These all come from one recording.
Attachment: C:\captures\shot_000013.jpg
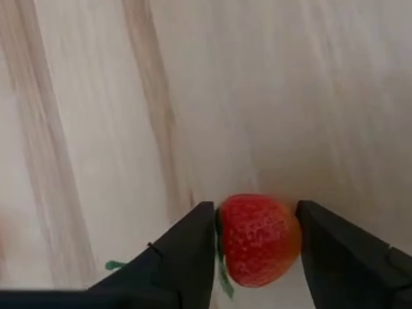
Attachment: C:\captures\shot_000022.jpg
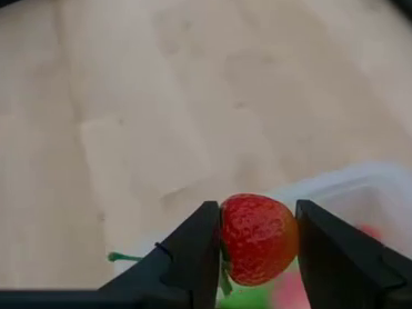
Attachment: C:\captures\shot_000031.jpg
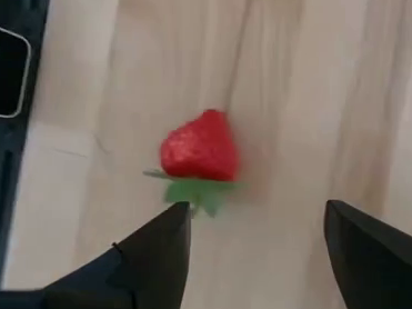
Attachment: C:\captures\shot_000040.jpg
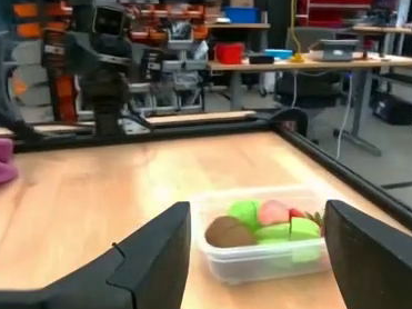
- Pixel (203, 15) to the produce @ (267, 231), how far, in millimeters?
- About 2160 mm.
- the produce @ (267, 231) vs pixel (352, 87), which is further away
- Pixel (352, 87).
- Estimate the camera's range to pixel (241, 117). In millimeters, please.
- About 864 mm.
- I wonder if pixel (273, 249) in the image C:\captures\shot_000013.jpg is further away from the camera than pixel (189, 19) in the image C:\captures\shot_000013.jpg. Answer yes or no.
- No.
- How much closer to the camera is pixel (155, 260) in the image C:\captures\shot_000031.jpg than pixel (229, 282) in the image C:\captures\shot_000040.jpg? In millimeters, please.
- 287 mm.
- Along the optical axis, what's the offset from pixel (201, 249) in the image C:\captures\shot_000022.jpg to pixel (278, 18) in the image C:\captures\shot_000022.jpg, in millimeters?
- About 263 mm.
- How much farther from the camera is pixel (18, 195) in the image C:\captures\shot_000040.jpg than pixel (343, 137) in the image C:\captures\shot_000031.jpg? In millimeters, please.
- 399 mm.
